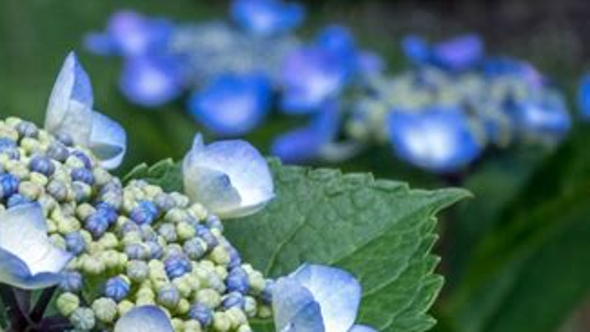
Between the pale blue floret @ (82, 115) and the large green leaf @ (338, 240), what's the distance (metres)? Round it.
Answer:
It comes to 0.06 metres.
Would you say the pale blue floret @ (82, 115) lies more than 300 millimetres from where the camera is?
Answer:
yes
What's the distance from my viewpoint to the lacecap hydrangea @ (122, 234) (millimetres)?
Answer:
The depth is 498 millimetres.
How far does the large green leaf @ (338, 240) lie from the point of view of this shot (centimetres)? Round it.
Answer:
It's 55 centimetres away.
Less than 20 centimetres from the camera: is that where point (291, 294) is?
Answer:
no
